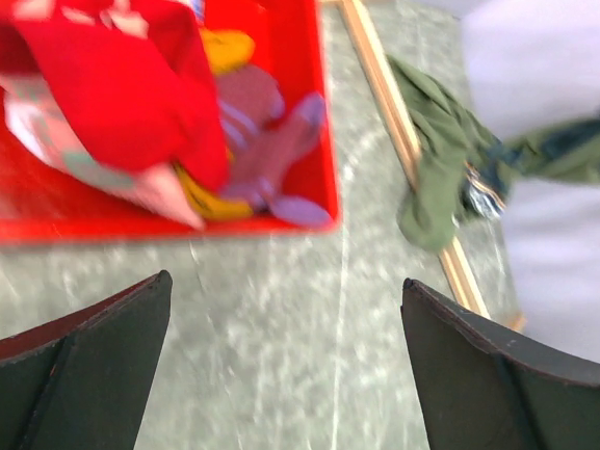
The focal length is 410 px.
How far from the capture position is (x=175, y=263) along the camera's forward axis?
37.8cm

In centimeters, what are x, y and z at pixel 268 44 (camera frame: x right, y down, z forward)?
(-3.6, -20.7, 47.1)

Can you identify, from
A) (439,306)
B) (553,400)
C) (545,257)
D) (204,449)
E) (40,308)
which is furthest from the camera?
(545,257)

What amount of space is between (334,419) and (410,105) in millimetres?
438

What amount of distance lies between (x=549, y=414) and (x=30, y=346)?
0.311 feet

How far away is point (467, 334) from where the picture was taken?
0.092 meters

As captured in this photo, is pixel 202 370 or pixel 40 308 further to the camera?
pixel 202 370

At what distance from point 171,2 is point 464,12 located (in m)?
0.664

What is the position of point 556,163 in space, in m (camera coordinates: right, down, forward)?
(0.374, -0.089, 0.588)

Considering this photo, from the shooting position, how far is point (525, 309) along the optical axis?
763 millimetres

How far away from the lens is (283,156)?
370 mm

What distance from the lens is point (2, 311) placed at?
0.969 ft

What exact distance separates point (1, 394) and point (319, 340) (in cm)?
41.7

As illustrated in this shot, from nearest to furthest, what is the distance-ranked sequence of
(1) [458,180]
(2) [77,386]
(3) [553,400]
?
1. (3) [553,400]
2. (2) [77,386]
3. (1) [458,180]

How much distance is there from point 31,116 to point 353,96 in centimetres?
39.0

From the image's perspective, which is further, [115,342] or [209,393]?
[209,393]

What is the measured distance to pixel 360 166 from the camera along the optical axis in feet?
1.795

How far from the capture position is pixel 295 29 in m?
0.437

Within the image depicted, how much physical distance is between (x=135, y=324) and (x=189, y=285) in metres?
0.273

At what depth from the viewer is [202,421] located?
369mm

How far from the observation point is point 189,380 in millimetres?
369

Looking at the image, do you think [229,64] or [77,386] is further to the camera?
[229,64]

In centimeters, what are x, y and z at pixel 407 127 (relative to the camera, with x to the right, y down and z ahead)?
(14.9, -13.6, 56.9)
